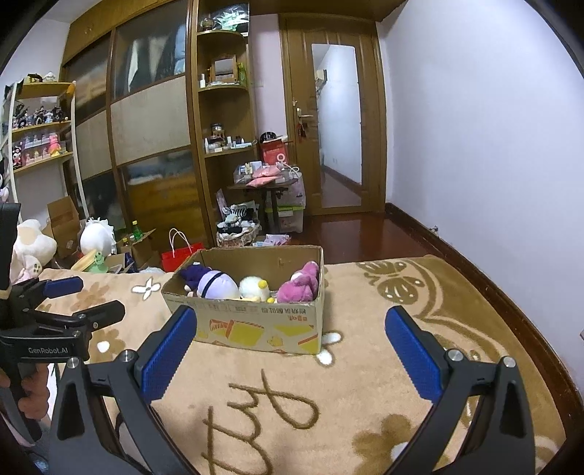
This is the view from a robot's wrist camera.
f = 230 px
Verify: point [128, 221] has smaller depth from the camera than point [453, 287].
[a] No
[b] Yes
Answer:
a
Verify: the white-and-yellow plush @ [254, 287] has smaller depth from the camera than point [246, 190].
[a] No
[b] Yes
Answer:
b
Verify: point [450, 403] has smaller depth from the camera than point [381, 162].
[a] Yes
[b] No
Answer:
a
